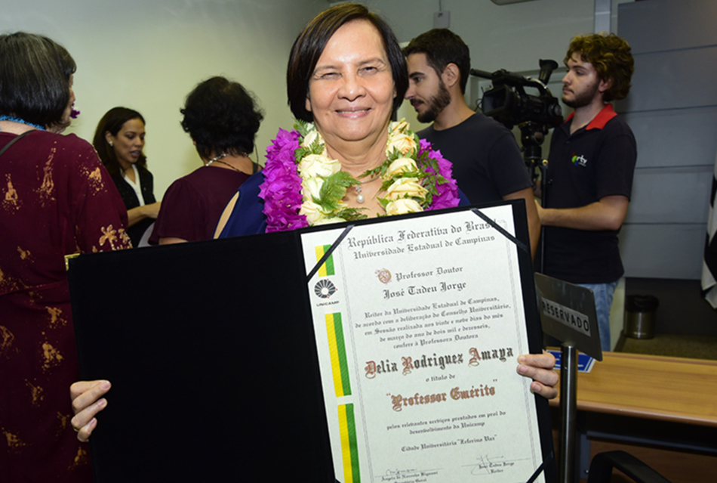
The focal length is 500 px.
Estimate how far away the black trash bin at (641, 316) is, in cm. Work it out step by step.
Endpoints: (641, 295), (641, 339)
Physical span: about 36.6 cm
Span in the image = 339 - 295 = 44 px
Depth = focal length * physical span / span in the image = 500 * 36.6 / 44 = 415.9 cm
